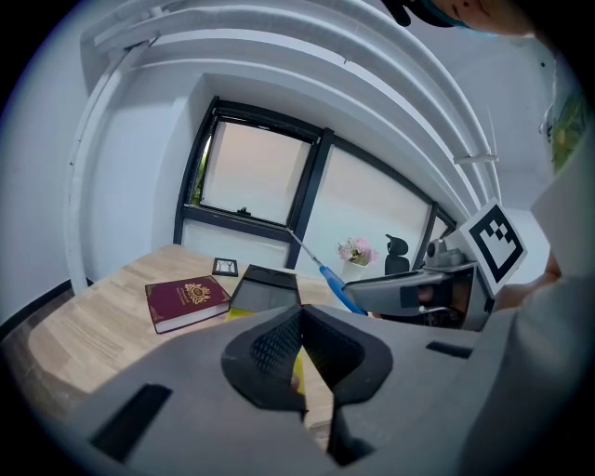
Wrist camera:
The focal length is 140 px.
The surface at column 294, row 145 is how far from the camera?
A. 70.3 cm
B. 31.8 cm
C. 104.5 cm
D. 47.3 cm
C
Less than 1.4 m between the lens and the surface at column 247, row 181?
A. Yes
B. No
A
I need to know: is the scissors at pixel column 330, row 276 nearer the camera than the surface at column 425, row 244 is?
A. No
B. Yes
B
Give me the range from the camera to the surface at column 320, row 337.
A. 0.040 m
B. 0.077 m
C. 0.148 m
B
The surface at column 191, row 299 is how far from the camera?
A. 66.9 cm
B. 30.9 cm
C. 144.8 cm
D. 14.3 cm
B
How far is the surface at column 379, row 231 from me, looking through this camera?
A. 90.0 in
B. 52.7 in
B
